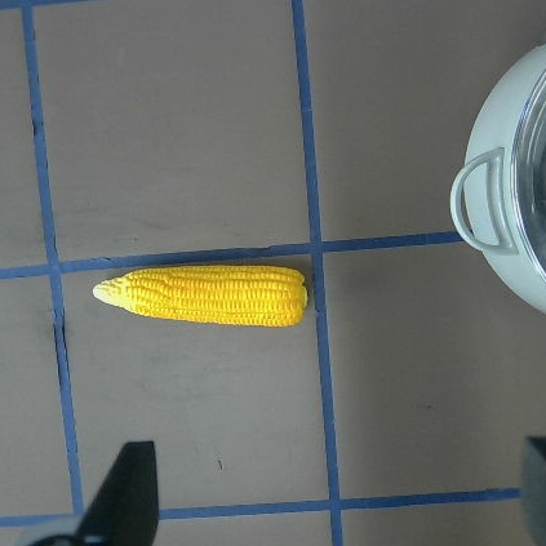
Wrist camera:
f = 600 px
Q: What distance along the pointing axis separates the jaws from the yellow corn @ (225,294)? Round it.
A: 13 inches.
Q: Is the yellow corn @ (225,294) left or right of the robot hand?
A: Left.
